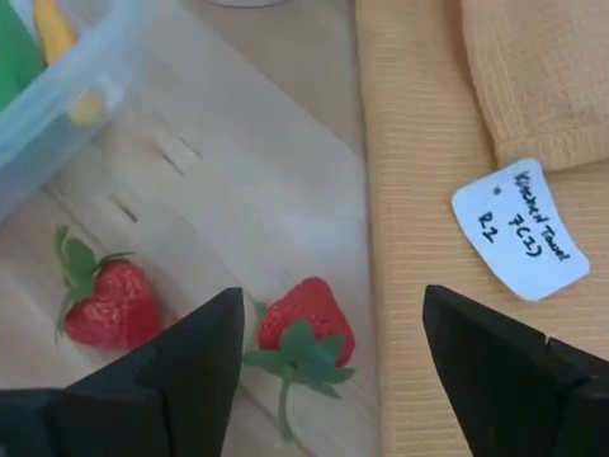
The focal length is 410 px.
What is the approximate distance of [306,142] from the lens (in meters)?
0.172

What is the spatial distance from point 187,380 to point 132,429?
0.017 metres

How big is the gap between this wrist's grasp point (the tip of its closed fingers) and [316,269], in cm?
5.3

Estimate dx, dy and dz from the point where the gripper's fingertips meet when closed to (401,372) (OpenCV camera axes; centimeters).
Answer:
(2.6, 3.2, 3.7)

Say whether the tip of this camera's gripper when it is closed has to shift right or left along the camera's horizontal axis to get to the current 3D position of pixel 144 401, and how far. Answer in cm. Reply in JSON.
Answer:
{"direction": "left", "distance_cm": 2.9}

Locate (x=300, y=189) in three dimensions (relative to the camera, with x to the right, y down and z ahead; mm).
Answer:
(-2, -16, 169)

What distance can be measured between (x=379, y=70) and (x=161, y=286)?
123 mm

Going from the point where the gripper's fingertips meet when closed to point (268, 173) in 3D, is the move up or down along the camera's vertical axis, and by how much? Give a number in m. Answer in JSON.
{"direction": "up", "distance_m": 0.042}

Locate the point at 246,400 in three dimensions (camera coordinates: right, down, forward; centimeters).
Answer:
(-2.2, 6.4, 15.3)

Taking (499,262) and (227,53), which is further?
(227,53)

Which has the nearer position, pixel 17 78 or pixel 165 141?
pixel 17 78

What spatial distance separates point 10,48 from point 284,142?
103 mm

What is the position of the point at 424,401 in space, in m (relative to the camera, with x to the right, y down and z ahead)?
(0.042, 0.060, 0.144)

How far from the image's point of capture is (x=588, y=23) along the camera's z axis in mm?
161

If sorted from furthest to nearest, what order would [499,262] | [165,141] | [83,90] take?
[165,141] → [499,262] → [83,90]

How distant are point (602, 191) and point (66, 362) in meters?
0.214

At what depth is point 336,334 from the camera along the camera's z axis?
0.131 m

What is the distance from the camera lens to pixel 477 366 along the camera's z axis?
8.1 centimetres

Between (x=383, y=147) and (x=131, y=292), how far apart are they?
4.20 inches

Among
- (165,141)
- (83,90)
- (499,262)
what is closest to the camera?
(83,90)

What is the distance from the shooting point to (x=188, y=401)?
6.6 centimetres

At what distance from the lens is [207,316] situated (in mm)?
86

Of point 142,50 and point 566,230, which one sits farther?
point 142,50

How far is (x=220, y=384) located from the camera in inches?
3.22

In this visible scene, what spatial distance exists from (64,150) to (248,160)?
3.06 inches

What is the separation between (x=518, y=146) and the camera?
0.517ft

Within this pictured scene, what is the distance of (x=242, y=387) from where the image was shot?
15.4 cm
